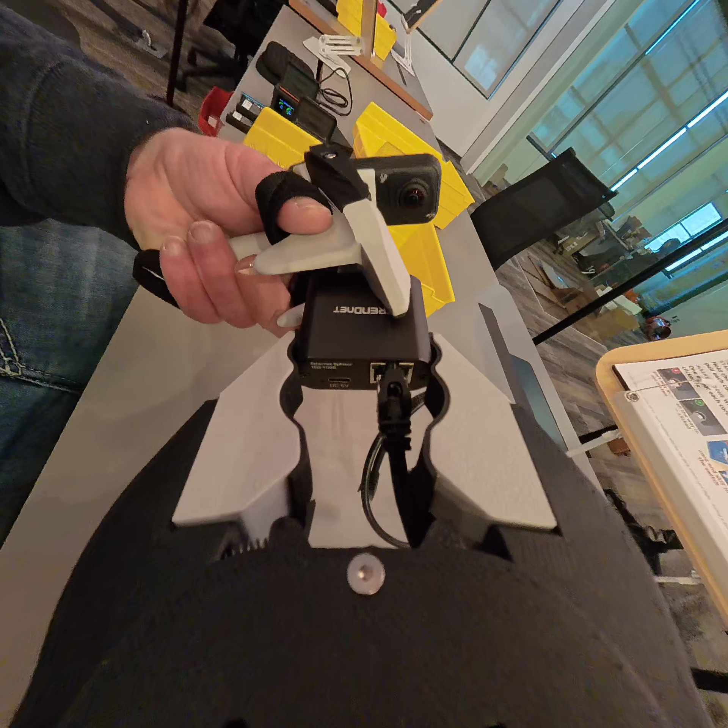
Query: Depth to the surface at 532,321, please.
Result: 2884mm
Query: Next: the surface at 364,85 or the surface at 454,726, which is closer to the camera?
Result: The surface at 454,726
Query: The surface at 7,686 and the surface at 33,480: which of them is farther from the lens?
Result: The surface at 33,480
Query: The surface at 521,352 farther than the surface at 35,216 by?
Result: 475mm
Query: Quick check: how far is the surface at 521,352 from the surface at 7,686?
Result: 771mm
